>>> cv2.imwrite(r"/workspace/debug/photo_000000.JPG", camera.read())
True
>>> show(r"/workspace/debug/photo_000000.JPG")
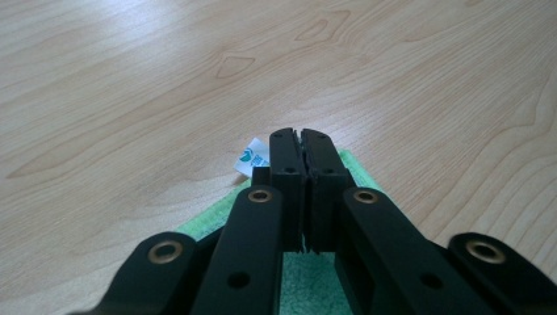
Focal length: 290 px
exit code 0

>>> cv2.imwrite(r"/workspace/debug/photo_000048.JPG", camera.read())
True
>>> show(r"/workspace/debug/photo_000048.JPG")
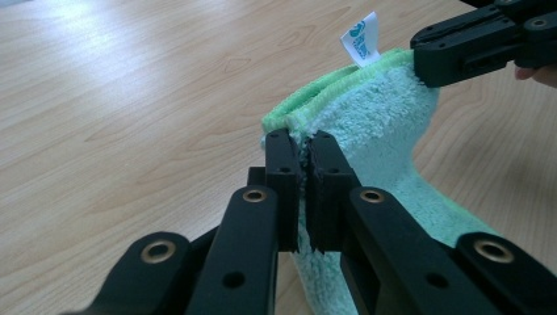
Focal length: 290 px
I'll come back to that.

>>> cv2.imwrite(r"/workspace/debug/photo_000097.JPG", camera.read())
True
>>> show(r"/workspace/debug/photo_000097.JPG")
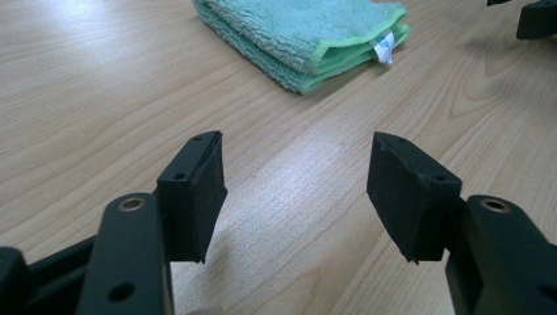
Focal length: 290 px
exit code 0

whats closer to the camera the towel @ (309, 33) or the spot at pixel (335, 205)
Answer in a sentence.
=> I'd say the spot at pixel (335, 205).
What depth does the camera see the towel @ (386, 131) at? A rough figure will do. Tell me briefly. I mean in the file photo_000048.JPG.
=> About 12 cm.
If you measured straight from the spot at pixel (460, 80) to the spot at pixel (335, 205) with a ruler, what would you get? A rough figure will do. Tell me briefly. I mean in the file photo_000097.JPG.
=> Around 15 cm, point to point.
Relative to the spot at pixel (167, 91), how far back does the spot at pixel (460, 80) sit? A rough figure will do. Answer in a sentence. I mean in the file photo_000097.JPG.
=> It's 4 cm farther away.
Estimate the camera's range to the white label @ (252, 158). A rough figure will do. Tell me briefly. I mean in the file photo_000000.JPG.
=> Looks like 15 cm.
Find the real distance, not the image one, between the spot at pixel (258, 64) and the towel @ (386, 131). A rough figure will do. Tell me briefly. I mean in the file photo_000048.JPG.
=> Around 18 cm, point to point.
